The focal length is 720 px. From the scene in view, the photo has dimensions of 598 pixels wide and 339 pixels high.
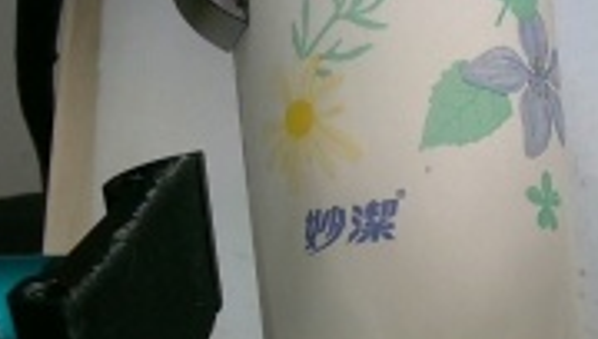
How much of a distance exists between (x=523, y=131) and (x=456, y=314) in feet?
0.097

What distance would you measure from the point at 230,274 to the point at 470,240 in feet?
0.455

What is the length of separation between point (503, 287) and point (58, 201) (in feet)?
0.594

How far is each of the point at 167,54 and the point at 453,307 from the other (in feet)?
0.730

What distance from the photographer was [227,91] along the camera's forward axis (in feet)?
0.910

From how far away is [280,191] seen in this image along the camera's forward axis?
10.2 centimetres

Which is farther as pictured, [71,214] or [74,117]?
[74,117]

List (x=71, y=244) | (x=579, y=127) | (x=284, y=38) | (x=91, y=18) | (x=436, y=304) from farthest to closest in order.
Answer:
(x=91, y=18) > (x=579, y=127) > (x=71, y=244) > (x=284, y=38) > (x=436, y=304)

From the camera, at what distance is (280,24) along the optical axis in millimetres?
113

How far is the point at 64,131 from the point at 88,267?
206 millimetres

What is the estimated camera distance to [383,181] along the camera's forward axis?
9.6 cm

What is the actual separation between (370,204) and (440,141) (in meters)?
0.015

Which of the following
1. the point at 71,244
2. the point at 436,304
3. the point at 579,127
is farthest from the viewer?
the point at 579,127

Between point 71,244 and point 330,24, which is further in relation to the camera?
point 71,244

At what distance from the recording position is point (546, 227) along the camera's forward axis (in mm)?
100

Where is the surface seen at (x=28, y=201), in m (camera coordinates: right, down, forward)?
(-0.133, 0.017, 0.384)

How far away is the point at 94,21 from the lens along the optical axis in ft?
0.999

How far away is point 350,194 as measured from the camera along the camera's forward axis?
0.311ft

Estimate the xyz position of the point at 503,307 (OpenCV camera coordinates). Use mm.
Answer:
(28, 19, 96)

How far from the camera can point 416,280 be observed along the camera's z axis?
0.089 m

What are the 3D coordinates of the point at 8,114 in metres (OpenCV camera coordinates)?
(-0.411, -0.075, 1.126)

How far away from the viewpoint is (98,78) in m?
0.283
